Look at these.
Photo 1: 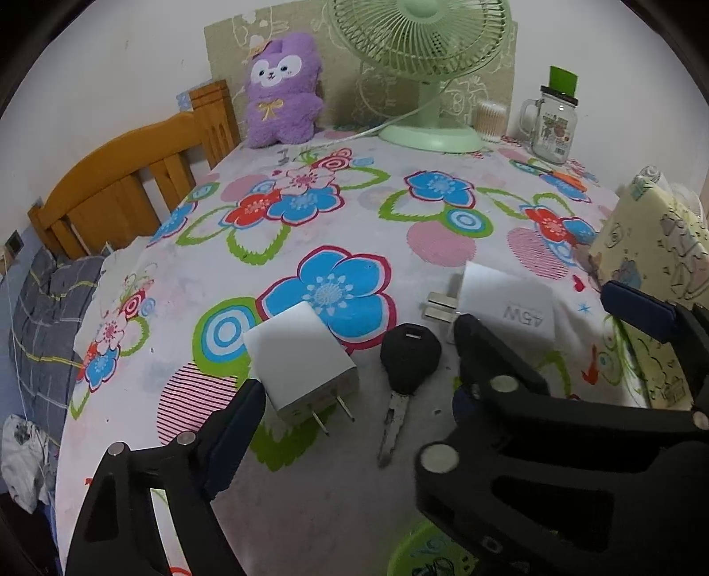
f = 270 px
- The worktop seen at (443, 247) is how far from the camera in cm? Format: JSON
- {"estimate_cm": 19.0}
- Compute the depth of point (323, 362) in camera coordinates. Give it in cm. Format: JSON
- {"estimate_cm": 11.2}
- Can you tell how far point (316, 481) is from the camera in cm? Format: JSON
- {"estimate_cm": 10.2}
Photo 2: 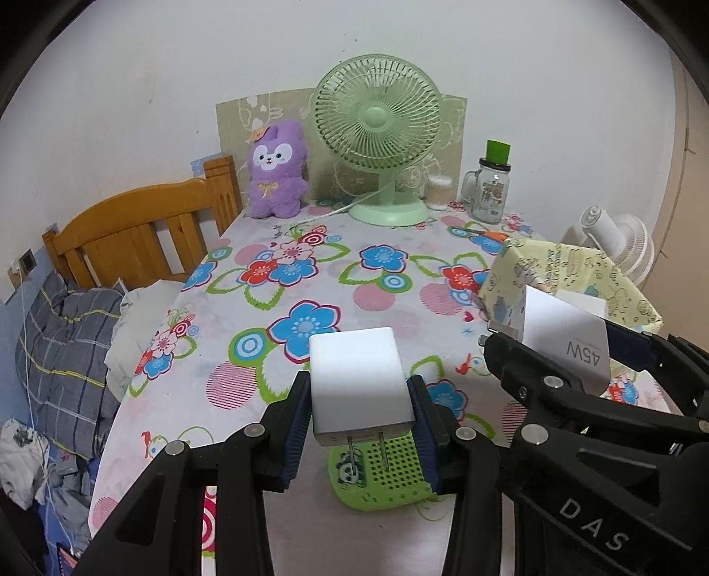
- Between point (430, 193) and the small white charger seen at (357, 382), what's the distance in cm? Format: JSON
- {"estimate_cm": 57.3}
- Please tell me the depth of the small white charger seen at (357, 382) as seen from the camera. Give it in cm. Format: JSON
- {"estimate_cm": 10.5}
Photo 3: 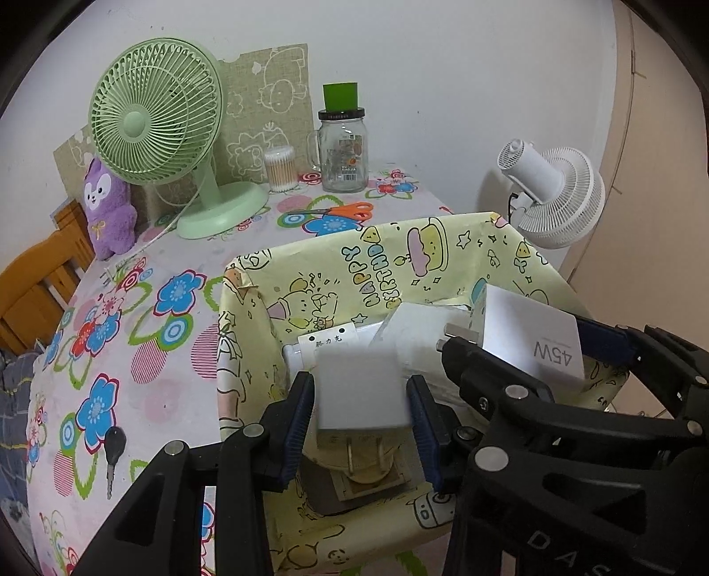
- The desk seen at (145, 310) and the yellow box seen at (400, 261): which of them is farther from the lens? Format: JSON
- {"estimate": "desk"}
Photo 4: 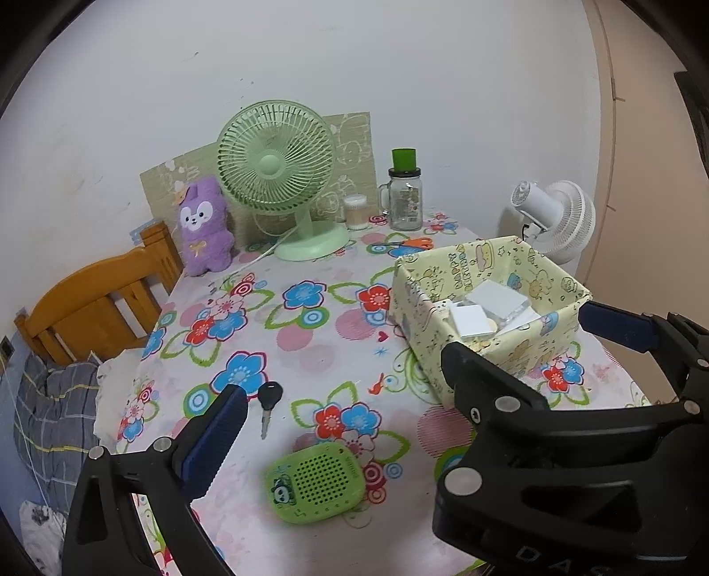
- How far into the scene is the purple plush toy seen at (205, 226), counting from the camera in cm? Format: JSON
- {"estimate_cm": 51.0}
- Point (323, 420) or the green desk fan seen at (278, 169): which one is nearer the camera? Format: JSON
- {"estimate": "point (323, 420)"}
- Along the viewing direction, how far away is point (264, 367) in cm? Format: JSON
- {"estimate_cm": 33.2}
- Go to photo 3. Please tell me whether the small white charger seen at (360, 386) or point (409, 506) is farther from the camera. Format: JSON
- {"estimate": "small white charger seen at (360, 386)"}
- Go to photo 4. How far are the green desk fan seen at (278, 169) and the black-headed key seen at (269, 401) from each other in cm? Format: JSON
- {"estimate_cm": 34.6}
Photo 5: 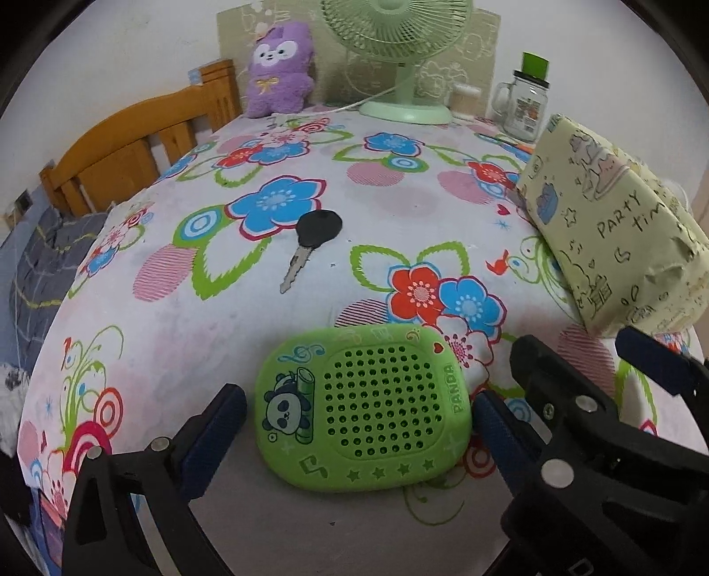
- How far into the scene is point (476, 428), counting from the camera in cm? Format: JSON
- {"estimate_cm": 10.0}
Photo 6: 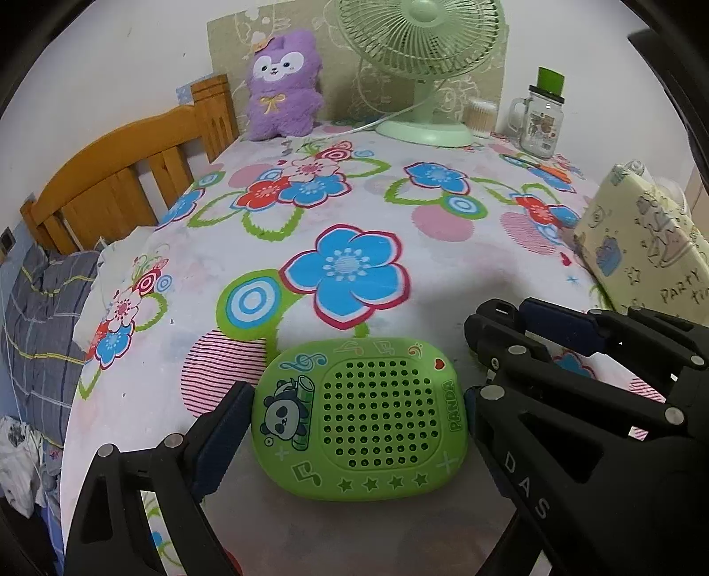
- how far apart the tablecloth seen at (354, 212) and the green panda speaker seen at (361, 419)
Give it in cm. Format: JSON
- {"estimate_cm": 17.4}
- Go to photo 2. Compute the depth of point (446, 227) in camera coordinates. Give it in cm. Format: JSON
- {"estimate_cm": 50.6}
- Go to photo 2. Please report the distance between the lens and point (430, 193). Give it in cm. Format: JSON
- {"estimate_cm": 56.8}
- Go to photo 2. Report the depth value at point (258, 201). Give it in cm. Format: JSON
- {"estimate_cm": 52.2}
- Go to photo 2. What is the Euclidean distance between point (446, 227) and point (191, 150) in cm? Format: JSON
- {"estimate_cm": 64.0}
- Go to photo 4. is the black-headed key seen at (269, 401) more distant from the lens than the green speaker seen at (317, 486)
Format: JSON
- {"estimate": true}
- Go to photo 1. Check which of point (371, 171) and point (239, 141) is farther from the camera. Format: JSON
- {"estimate": "point (239, 141)"}
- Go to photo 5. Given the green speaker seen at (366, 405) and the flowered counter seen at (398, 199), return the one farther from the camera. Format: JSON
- {"estimate": "flowered counter"}
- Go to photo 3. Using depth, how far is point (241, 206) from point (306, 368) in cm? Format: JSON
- {"estimate_cm": 32.0}
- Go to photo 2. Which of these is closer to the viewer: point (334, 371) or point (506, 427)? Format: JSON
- {"estimate": "point (334, 371)"}
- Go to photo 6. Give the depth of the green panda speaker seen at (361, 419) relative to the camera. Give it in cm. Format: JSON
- {"estimate_cm": 10.5}
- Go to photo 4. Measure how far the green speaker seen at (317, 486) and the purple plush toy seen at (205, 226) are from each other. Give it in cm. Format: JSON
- {"estimate_cm": 54.3}
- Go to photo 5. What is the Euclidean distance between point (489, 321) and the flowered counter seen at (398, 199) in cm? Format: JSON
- {"estimate_cm": 12.1}
